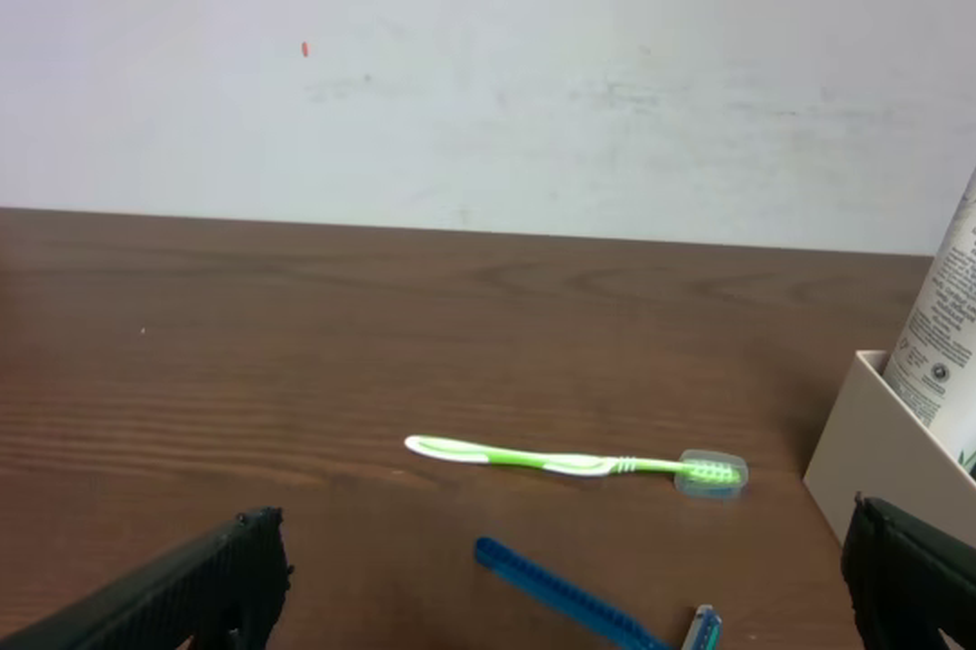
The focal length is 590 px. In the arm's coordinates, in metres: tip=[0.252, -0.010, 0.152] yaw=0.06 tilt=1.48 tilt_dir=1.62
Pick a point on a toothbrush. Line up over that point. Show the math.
Toothbrush: pixel (438, 448)
Where the gripper would land: below the picture
Error right in the picture ≈ -0.051 m
Error up in the picture ≈ 0.189 m
Picture right, in the arm's axes = (cos(yaw), sin(yaw)) = (cos(0.06), sin(0.06)) = (0.998, 0.060)
Picture up, in the arm's axes = (-sin(yaw), cos(yaw)) = (-0.060, 0.998)
Move = error right × picture right + error up × picture up = -0.051 × (0.998, 0.060) + 0.189 × (-0.060, 0.998) = (-0.062, 0.186) m
New position = tip + move = (0.252, -0.010) + (-0.062, 0.186) = (0.190, 0.176) m
Distance to move = √((-0.062)² + 0.186²) = 0.196 m
Lined up to begin with (within 0.02 m)? 0.196 ≥ 0.02, so no
